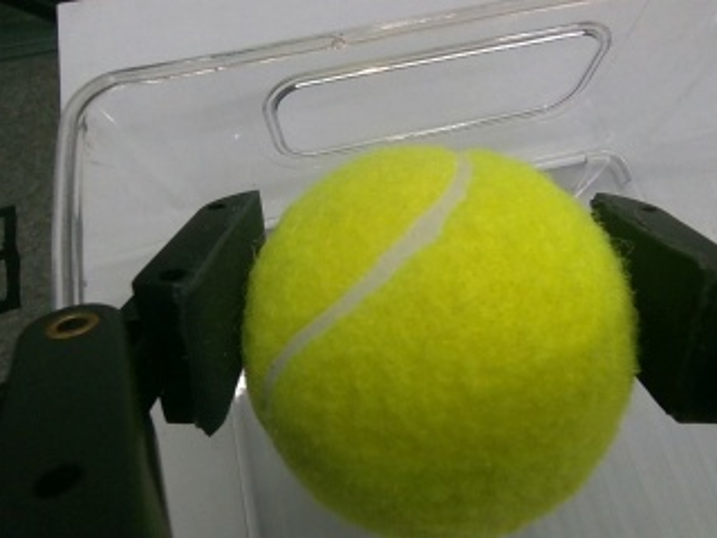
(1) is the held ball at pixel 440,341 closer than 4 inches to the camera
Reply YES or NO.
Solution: YES
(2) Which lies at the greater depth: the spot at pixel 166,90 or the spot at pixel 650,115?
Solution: The spot at pixel 650,115
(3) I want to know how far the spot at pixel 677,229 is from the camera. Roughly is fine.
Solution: ~3 inches
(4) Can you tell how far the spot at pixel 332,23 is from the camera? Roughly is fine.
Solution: ~8 inches
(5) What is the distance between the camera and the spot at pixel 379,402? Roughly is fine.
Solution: ~3 inches
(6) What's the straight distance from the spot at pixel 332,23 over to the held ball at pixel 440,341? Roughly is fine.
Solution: ~7 inches
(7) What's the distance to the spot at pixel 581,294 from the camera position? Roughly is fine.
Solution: ~3 inches
